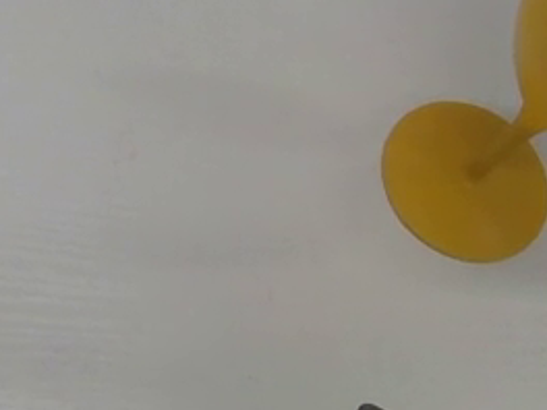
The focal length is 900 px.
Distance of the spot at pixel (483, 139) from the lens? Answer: 41.6 centimeters
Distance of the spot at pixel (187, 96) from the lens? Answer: 38.2 centimeters
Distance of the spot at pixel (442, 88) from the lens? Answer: 42.4 centimeters
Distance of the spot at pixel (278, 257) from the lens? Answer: 36.4 centimeters
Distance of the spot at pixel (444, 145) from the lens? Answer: 40.9 centimeters
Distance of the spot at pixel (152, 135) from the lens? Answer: 36.9 centimeters
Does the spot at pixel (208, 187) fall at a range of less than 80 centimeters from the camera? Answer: Yes
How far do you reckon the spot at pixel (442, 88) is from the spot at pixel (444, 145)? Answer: 3.0 centimeters
